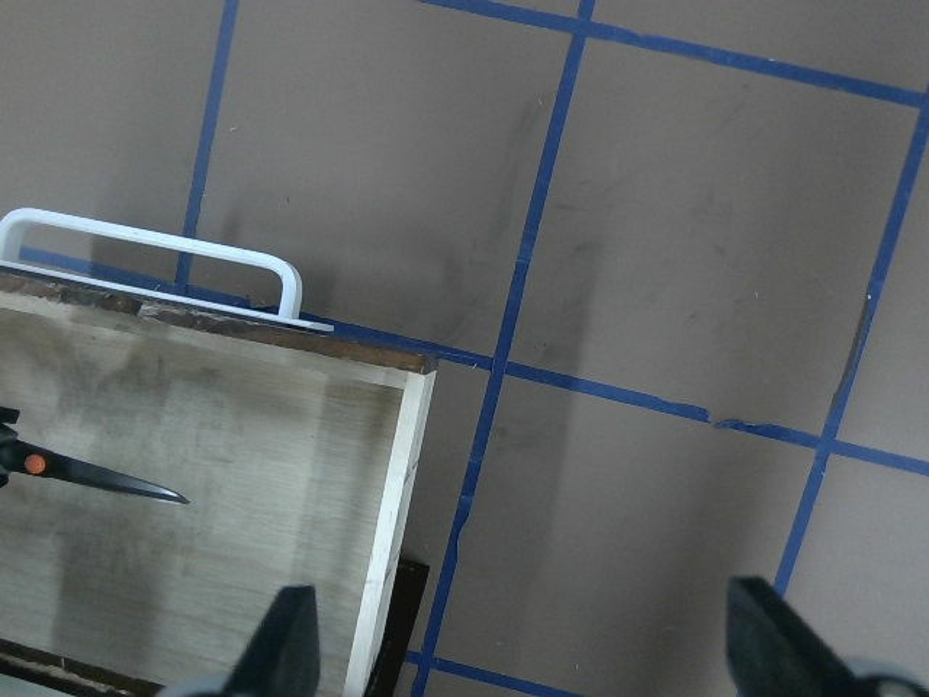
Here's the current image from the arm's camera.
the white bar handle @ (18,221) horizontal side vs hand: Left
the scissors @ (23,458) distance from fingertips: 0.284 metres
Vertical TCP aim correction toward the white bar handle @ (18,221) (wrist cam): Up
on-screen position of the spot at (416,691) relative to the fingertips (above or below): Below
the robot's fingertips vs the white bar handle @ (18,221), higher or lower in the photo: Lower
